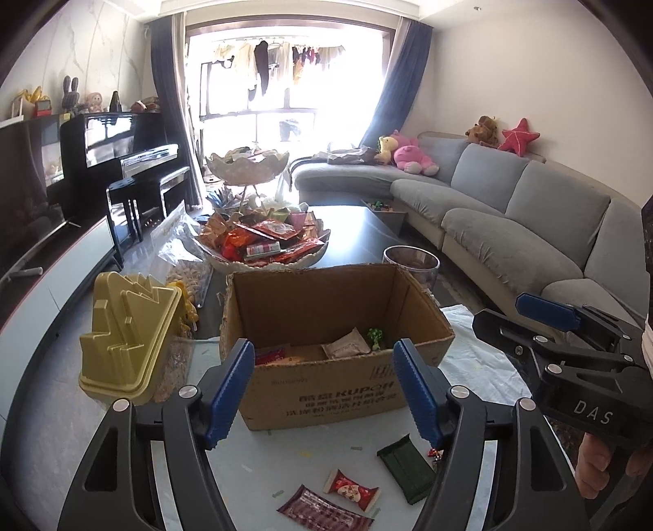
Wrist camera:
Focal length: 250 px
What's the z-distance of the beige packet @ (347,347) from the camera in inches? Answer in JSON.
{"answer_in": 14}
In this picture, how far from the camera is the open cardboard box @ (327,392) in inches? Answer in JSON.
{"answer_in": 9}
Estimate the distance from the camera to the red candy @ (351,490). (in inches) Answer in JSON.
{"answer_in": 8}
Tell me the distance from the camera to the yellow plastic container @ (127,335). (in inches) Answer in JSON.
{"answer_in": 9}
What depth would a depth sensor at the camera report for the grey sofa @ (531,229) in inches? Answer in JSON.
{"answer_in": 44}
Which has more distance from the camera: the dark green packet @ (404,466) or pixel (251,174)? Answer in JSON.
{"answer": "pixel (251,174)"}
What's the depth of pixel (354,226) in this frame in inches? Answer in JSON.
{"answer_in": 34}
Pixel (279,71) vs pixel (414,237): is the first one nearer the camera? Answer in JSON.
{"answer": false}
